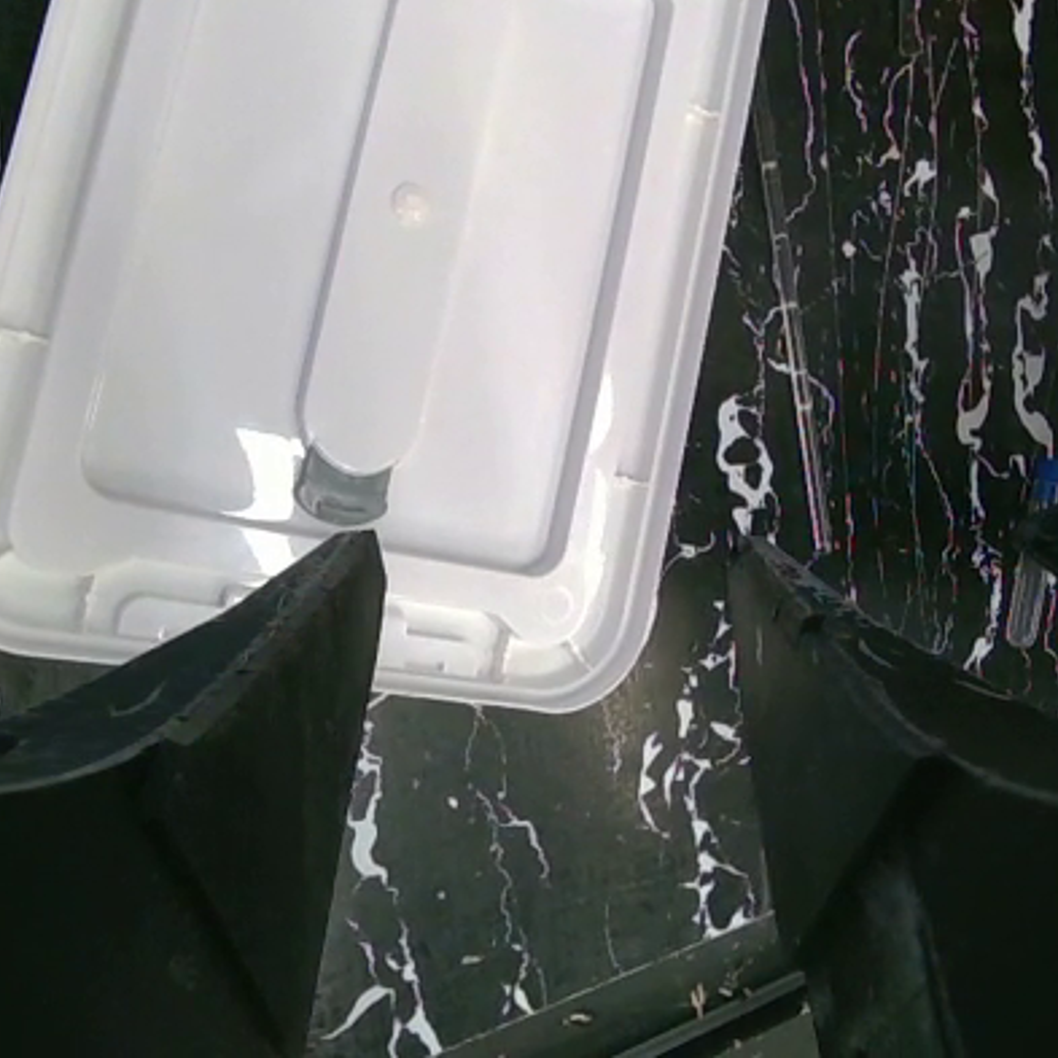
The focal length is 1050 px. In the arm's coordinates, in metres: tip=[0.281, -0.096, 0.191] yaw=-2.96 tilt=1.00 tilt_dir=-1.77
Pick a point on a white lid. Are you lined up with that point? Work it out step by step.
White lid: at (359, 224)
Where the gripper would land if lowered vertically: (254, 502)
Gap right in the image ~ 0.030 m
Gap up in the image ~ 0.084 m
Image right, in the arm's axes = (cos(yaw), sin(yaw)) = (cos(-2.96), sin(-2.96)) = (-0.984, -0.181)
Image up, in the arm's axes = (-sin(yaw), cos(yaw)) = (0.181, -0.984)
Move = gap right * image right + gap up * image up = 0.030 * (-0.984, -0.181) + 0.084 * (0.181, -0.984) = (-0.014, -0.088) m
Goal = tip + move = (0.281, -0.096) + (-0.014, -0.088) = (0.267, -0.184) m
Length of the move = sqrt((-0.014)**2 + (-0.088)**2) = 0.089 m
Lined up (within 0.02 m)? 0.089 >= 0.02, so no
